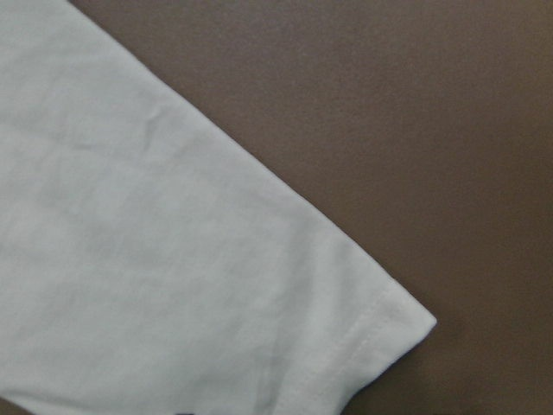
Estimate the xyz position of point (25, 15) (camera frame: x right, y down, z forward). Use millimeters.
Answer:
(-84, -64, 133)

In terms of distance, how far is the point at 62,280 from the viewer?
0.458 ft

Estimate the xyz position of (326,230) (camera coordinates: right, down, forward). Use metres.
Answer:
(0.017, 0.008, 0.140)

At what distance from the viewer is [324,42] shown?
13.6 cm

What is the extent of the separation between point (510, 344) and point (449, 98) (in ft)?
0.304

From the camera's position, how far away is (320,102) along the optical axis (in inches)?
5.43

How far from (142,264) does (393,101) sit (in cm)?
10.4

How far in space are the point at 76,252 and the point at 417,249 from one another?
12.0 cm

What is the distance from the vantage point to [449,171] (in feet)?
0.462

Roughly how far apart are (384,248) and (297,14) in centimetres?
8.6

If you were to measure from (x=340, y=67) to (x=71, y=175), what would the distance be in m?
0.100

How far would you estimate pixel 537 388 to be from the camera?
149 millimetres

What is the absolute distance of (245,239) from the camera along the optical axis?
13.9cm

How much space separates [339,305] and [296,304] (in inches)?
0.58

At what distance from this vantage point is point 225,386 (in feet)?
0.470

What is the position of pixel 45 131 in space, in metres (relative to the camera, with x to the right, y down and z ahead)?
(-0.079, -0.025, 0.136)

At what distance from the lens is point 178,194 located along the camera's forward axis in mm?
138

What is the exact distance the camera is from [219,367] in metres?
0.143
